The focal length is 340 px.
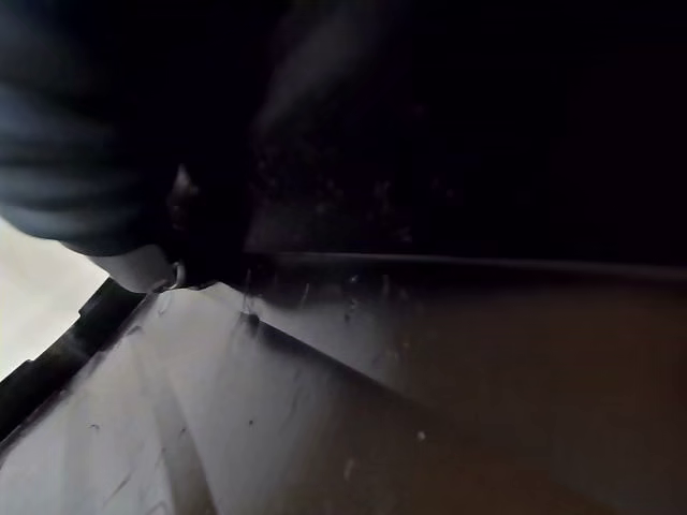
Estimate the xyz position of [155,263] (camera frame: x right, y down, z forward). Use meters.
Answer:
(-0.043, -0.003, 0.085)

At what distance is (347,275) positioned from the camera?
73 mm

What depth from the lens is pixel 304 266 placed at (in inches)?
3.26

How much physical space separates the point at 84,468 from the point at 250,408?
7.7cm

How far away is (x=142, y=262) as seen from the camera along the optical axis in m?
0.083

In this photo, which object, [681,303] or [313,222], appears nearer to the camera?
[681,303]

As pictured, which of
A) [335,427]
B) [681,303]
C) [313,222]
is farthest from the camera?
[313,222]

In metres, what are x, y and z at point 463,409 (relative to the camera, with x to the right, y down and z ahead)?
(0.018, 0.017, 0.044)

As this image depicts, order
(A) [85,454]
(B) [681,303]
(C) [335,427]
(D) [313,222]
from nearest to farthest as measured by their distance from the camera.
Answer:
(B) [681,303], (C) [335,427], (D) [313,222], (A) [85,454]

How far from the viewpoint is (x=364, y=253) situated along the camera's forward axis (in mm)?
73

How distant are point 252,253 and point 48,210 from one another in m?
0.044

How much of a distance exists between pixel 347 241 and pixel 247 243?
3.2 cm

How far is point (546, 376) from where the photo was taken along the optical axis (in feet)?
0.132

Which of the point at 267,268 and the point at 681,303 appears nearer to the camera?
the point at 681,303

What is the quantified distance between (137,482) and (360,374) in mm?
68

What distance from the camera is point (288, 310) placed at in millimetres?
81

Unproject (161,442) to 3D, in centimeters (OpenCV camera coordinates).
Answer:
(-4.3, 4.3, 8.7)

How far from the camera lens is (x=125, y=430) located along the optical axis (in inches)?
4.08

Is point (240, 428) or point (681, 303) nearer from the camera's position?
point (681, 303)

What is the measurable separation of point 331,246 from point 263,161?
0.024 m

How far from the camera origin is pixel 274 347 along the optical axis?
78 mm

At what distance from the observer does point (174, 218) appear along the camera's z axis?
0.083 m

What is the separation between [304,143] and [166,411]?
0.080m
